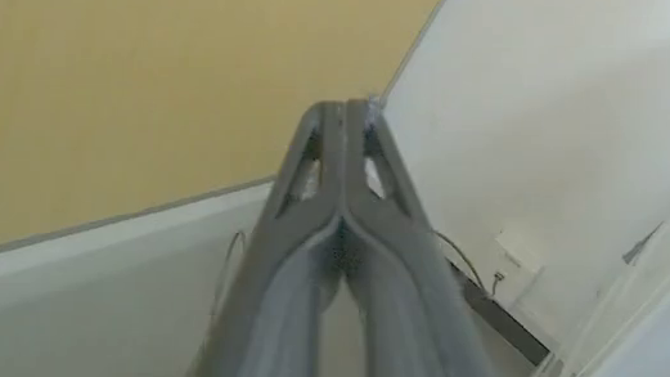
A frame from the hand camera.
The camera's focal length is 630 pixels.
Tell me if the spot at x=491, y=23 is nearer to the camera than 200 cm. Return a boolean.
True
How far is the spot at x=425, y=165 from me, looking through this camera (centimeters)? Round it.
125
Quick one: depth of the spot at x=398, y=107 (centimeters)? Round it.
125
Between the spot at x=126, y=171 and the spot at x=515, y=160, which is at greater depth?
spot at x=515, y=160
